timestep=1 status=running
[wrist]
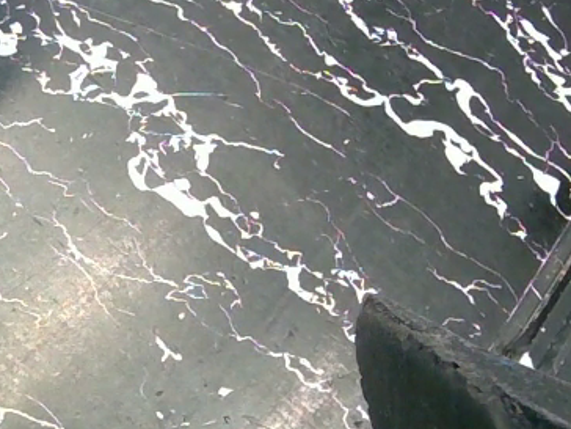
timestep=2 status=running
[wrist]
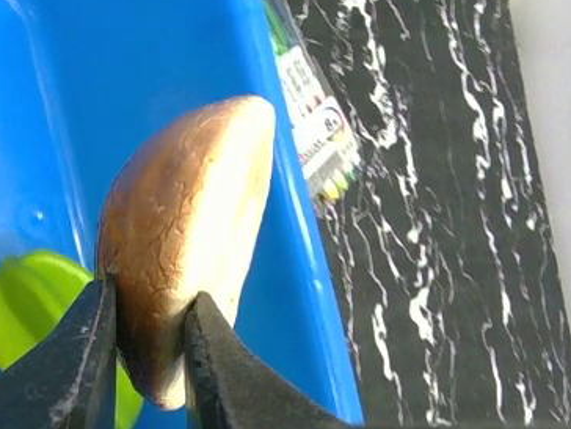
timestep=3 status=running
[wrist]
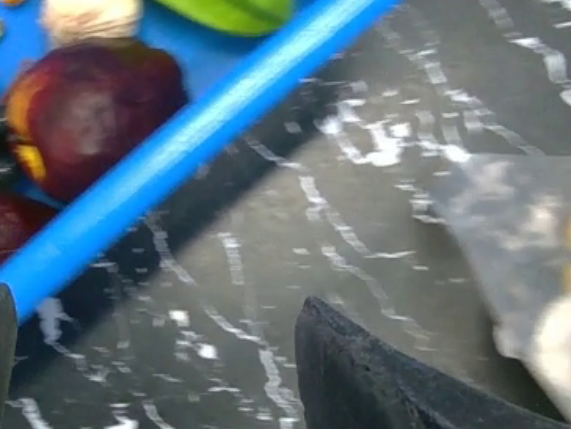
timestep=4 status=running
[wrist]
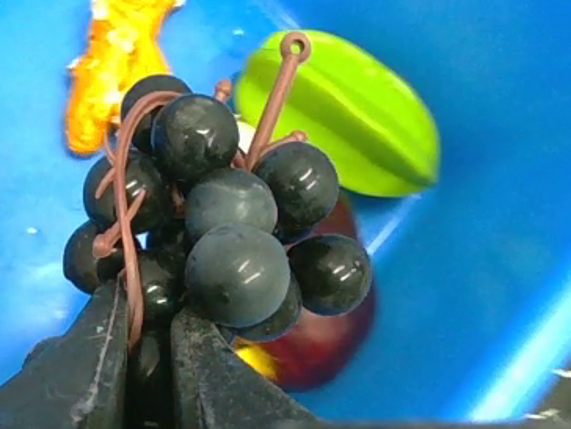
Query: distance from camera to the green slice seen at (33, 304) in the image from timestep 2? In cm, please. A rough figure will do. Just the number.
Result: 27
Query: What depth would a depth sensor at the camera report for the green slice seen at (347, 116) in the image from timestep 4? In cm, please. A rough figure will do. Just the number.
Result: 29
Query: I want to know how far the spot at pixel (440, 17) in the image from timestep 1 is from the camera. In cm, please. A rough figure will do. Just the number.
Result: 49
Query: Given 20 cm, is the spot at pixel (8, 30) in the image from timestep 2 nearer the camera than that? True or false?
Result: false
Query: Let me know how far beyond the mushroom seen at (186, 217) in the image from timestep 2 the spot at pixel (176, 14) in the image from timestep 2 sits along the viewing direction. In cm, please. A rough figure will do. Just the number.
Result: 16
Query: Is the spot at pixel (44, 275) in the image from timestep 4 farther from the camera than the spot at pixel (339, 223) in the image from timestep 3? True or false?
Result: false
